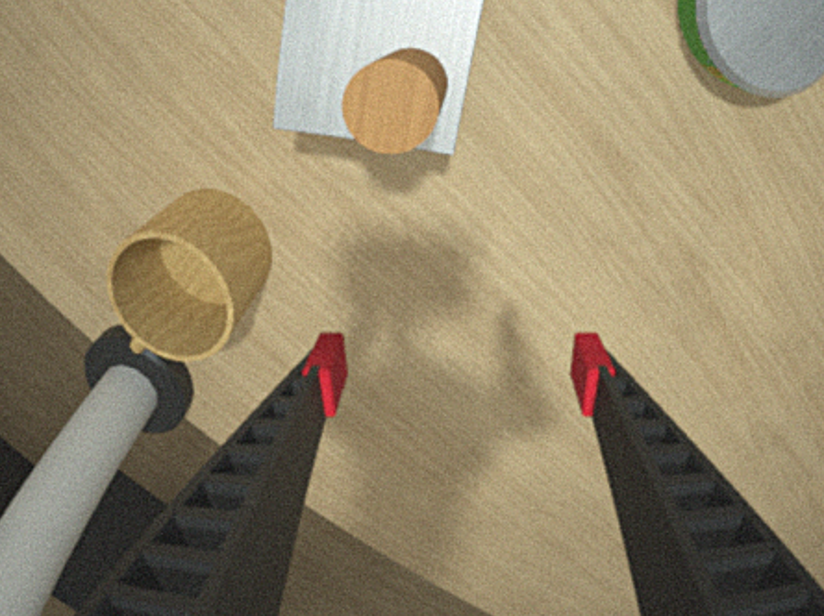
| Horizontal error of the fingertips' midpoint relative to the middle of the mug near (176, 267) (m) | 0.165 |
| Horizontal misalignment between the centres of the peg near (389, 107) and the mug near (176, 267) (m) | 0.168 |
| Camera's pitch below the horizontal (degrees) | 59 |
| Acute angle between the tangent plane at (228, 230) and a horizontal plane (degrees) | 90 |
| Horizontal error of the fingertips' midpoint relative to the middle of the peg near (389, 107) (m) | 0.056 |
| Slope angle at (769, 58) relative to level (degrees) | 0 |
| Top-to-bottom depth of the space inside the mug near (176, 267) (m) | 0.058 |
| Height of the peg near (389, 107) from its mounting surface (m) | 0.054 |
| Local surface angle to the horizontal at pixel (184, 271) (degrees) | 1 |
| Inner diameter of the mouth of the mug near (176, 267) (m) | 0.072 |
